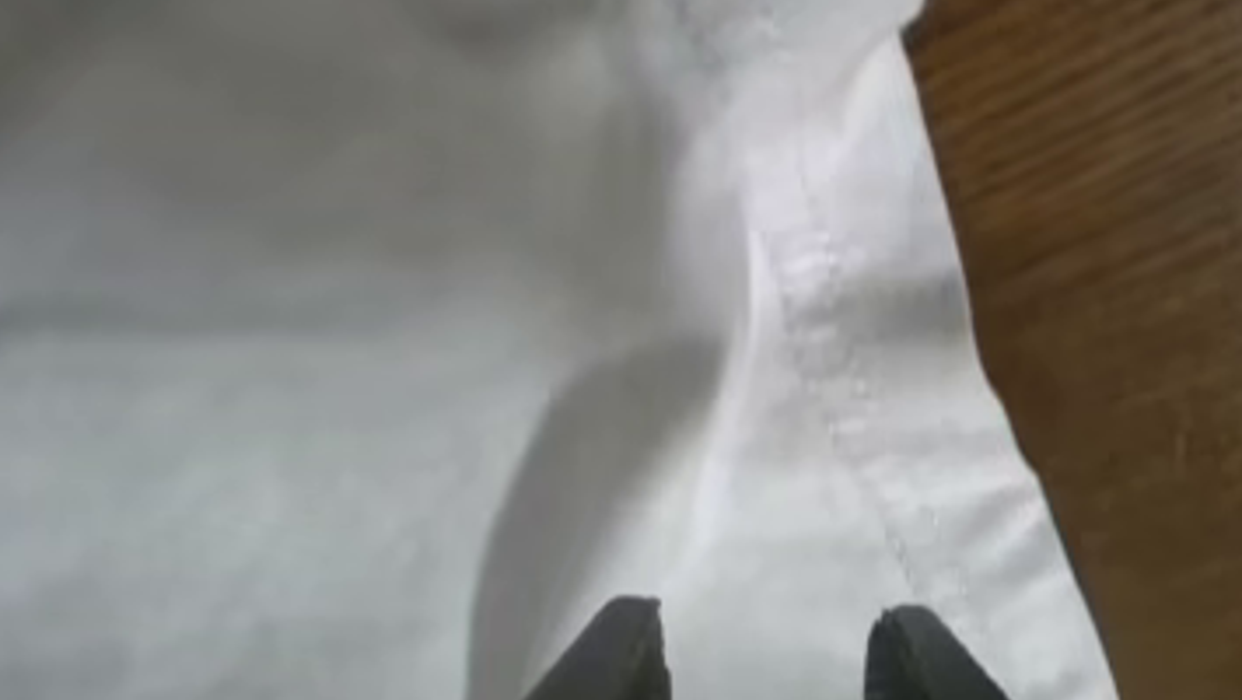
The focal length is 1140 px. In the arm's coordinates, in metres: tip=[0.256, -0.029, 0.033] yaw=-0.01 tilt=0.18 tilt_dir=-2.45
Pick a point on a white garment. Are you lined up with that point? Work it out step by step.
White garment: pixel (309, 299)
Spot straight below the gripper: (812, 363)
Offset right in the image ~ -0.061 m
Offset up in the image ~ 0.001 m
Image right, in the arm's axes = (cos(yaw), sin(yaw)) = (cos(-0.01), sin(-0.01)) = (1.000, -0.010)
Image up, in the arm's axes = (-sin(yaw), cos(yaw)) = (0.010, 1.000)
Move = offset right * image right + offset up * image up = -0.061 * (1.000, -0.010) + 0.001 * (0.010, 1.000) = (-0.061, 0.002) m
Goal = tip + move = (0.256, -0.029) + (-0.061, 0.002) = (0.195, -0.027) m
Length of the move = sqrt((-0.061)**2 + 0.002**2) = 0.061 m
Lined up (within 0.02 m)? 0.061 >= 0.02, so no
